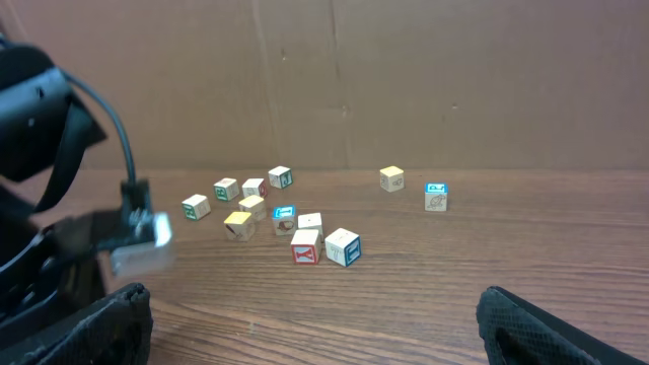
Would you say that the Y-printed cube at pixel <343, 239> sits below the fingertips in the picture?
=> No.
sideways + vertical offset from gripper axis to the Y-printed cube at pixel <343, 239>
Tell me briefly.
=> It's 2.4cm right and 15.2cm down in the gripper's frame.
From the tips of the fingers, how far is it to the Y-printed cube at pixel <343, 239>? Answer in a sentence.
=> From the end effector fingertips to the Y-printed cube at pixel <343, 239> it is 29.6cm.
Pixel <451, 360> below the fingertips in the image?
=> Yes.
